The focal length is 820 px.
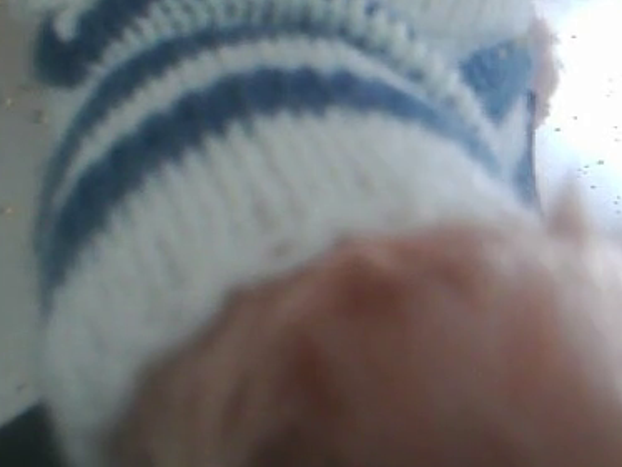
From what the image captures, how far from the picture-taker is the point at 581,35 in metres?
0.433

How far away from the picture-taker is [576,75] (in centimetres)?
43.4

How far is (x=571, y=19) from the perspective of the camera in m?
0.423

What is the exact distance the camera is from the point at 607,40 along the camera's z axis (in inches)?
17.98

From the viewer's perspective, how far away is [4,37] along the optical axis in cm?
20.1

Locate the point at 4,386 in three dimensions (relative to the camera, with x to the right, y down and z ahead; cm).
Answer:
(-7.8, 3.9, 21.8)

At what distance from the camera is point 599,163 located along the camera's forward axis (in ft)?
1.515

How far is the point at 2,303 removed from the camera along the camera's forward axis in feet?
0.701

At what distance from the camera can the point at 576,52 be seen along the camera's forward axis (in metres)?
0.431

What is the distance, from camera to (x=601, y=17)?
1.466 ft
